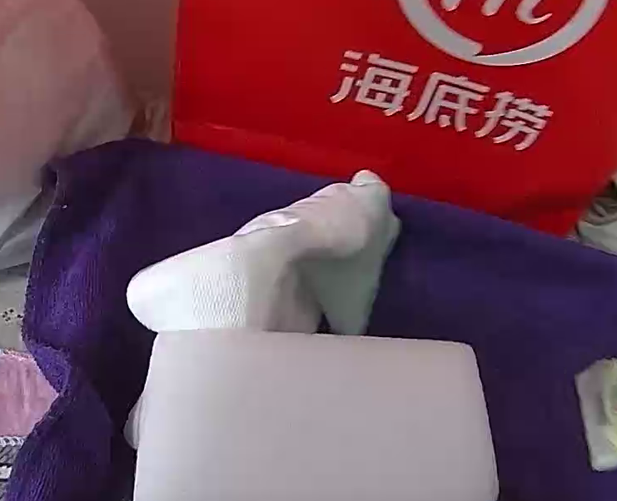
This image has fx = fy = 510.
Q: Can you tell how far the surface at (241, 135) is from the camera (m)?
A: 0.228 m
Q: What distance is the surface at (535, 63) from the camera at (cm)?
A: 19.1 cm
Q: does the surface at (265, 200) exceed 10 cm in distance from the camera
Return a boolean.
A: true
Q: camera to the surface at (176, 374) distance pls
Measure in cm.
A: 10.8 cm
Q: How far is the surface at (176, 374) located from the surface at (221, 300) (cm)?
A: 2.3 cm
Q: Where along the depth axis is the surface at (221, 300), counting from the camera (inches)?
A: 4.8 in
